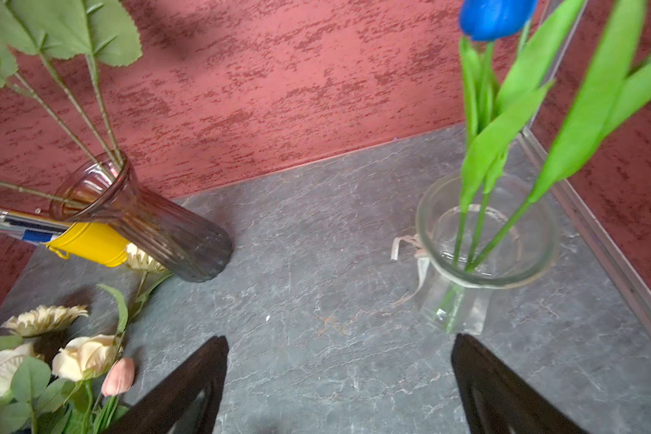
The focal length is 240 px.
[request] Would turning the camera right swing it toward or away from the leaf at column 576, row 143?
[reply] toward
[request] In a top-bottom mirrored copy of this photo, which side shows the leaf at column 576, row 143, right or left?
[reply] right
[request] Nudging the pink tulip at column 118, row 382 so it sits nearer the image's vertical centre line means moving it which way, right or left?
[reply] right
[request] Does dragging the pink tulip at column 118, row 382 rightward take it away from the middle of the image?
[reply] no
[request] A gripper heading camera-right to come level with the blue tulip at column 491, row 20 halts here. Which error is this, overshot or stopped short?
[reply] stopped short
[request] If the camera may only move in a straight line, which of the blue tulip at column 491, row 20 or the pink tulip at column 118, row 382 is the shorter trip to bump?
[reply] the blue tulip
